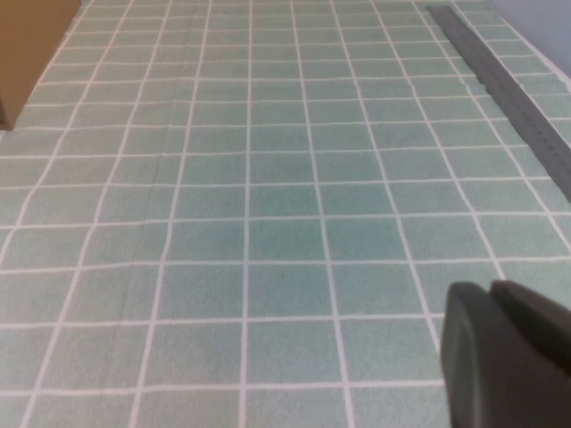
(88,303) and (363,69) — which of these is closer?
(88,303)

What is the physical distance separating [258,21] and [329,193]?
326 millimetres

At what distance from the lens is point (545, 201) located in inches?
14.06

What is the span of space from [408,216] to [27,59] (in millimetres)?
360

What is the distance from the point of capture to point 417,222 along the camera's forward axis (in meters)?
0.342

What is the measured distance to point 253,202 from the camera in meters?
0.361

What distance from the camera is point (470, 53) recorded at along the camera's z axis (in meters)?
0.537

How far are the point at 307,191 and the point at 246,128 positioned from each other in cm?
9.5

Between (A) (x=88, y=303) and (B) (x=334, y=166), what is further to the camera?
(B) (x=334, y=166)

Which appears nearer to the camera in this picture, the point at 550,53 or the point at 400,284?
the point at 400,284

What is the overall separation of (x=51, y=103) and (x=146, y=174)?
0.148m

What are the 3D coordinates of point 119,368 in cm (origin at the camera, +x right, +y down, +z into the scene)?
(-7.7, 7.2, 26.3)

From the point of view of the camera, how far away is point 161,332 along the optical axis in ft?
0.914

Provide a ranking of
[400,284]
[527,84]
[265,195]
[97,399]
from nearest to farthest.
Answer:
[97,399] < [400,284] < [265,195] < [527,84]

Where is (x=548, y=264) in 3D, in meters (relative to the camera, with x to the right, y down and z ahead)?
(0.155, 0.025, 0.312)

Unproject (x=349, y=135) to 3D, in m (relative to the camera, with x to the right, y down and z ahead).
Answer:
(0.056, -0.066, 0.423)

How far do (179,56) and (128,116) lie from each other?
0.121m

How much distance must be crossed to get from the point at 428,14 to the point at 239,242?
1.412 ft

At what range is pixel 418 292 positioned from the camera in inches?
11.71

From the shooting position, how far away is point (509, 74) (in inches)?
19.70

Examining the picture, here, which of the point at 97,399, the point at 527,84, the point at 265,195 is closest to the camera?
the point at 97,399

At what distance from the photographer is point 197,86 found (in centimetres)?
49.2

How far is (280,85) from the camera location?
492 millimetres
